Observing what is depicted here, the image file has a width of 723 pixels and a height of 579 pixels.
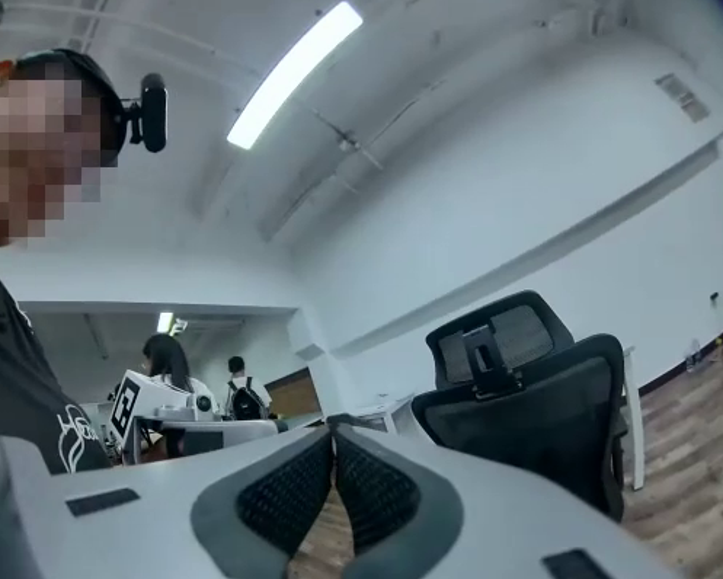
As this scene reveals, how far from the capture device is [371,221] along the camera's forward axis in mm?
2309

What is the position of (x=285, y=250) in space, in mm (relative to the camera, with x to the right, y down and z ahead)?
(-1024, -543, 2888)

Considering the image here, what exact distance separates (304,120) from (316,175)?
1.985ft

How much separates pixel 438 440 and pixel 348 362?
206.5 centimetres

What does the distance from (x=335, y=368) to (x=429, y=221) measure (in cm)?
188.0

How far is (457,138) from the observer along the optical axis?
1.835 metres

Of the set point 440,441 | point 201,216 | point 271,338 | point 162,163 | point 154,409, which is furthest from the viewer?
point 271,338

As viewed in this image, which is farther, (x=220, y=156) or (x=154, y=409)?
(x=220, y=156)

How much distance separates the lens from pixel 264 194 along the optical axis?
2.271 meters

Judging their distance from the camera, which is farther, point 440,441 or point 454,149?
point 454,149

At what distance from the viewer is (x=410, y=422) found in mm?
2000

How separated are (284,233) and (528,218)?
2589 mm

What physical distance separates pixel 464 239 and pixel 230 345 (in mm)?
4593

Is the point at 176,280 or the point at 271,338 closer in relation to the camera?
the point at 176,280

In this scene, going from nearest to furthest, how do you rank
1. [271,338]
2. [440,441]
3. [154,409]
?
1. [154,409]
2. [440,441]
3. [271,338]

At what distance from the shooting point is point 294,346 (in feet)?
8.603

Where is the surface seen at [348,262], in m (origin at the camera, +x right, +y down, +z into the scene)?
(-0.143, -0.302, 2.447)

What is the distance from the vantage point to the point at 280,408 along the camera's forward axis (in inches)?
121.63

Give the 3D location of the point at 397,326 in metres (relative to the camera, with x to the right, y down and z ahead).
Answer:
(0.370, 0.370, 2.185)

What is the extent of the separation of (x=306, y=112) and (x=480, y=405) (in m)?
2.343

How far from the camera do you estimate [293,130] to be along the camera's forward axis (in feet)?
5.824

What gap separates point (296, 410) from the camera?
2.895 m

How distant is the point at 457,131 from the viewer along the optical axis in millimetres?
1836
